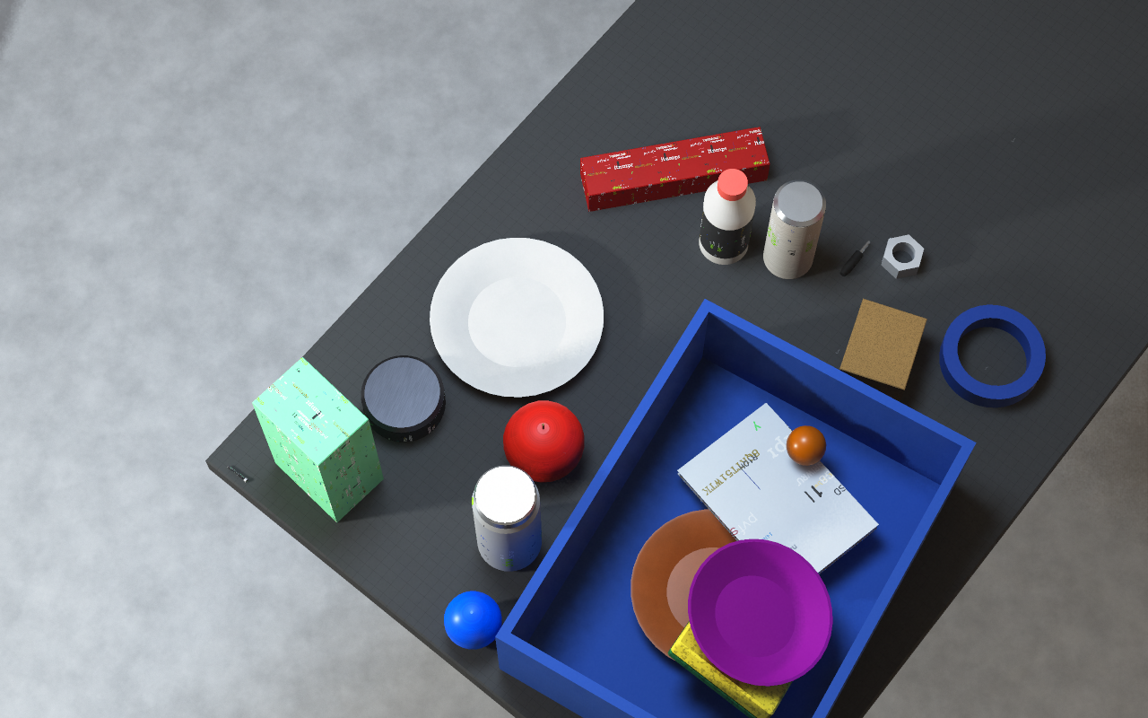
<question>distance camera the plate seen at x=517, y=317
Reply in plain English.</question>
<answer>That's 2.21 meters.</answer>
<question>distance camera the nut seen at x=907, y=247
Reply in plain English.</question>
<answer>That's 2.24 meters.</answer>
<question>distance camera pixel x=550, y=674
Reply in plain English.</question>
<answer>That's 1.97 meters.</answer>
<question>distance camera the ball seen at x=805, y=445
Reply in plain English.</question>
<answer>That's 2.09 meters.</answer>
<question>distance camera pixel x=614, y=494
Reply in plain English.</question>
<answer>That's 2.12 meters.</answer>
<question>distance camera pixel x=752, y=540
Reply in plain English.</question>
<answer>That's 2.04 meters.</answer>
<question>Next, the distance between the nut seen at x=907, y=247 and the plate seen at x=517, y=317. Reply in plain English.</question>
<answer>Roughly 0.42 meters.</answer>
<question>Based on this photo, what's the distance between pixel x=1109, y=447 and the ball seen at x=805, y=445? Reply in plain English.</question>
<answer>Roughly 1.13 meters.</answer>
